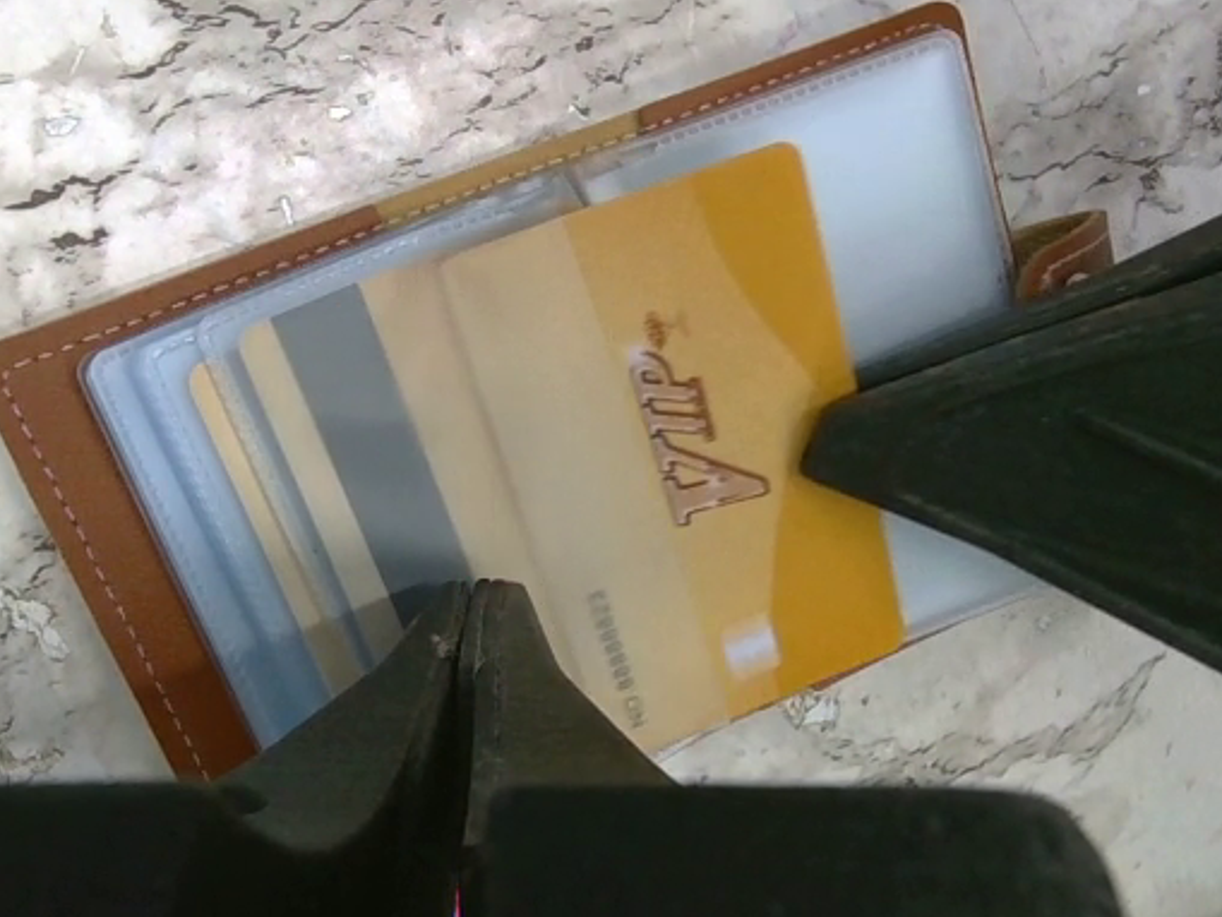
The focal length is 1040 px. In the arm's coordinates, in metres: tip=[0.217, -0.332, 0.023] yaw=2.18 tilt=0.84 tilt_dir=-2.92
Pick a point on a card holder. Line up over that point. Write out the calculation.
Card holder: pixel (121, 387)
Spot straight below the gripper: (437, 581)
Error right in the image ≈ -0.046 m
Error up in the image ≈ 0.031 m
Image right, in the arm's axes = (cos(yaw), sin(yaw)) = (cos(2.18), sin(2.18)) = (-0.572, 0.820)
Image up, in the arm's axes = (-sin(yaw), cos(yaw)) = (-0.820, -0.572)
Move = error right · image right + error up · image up = -0.046 · (-0.572, 0.820) + 0.031 · (-0.820, -0.572) = (0.001, -0.055) m
New position = tip + move = (0.217, -0.332) + (0.001, -0.055) = (0.218, -0.387) m
Length of the move = √(0.001² + (-0.055)²) = 0.055 m
Lined up before the move (within 0.02 m)? 0.055 ≥ 0.02, so no
